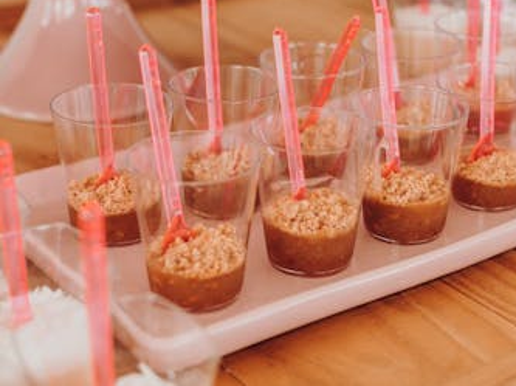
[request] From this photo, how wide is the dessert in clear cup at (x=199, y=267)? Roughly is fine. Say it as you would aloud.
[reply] Four centimetres
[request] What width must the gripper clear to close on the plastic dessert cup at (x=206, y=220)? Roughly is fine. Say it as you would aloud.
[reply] Five centimetres
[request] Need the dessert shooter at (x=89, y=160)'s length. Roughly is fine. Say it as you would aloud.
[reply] Seven centimetres
